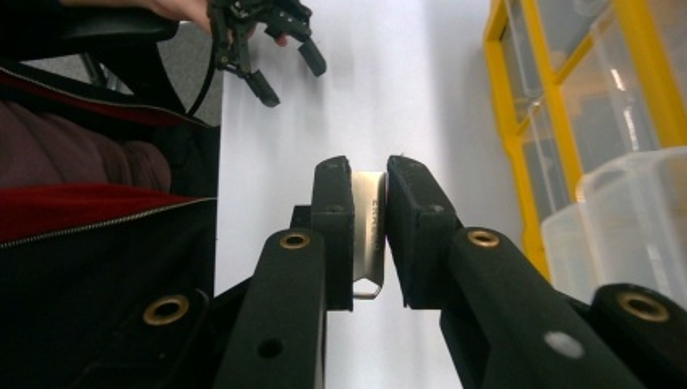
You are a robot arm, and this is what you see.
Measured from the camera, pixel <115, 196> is 0.381 m away.
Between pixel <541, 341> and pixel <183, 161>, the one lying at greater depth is pixel <183, 161>.
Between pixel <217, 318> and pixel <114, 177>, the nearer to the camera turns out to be pixel <217, 318>.
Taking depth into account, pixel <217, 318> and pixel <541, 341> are 0.055 m apart.
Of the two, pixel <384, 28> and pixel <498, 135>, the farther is pixel <384, 28>.
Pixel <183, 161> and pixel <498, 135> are 0.412 m apart.
